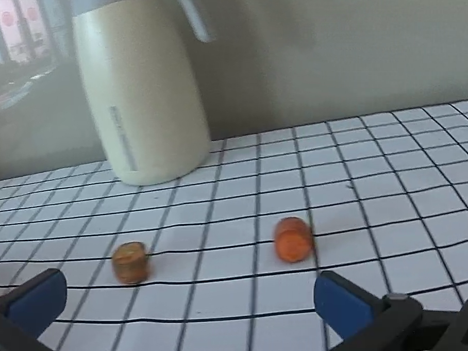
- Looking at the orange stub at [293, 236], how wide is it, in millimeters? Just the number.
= 28
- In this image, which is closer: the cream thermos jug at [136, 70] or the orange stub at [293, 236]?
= orange stub
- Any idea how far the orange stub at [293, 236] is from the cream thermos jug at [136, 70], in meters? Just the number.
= 0.24
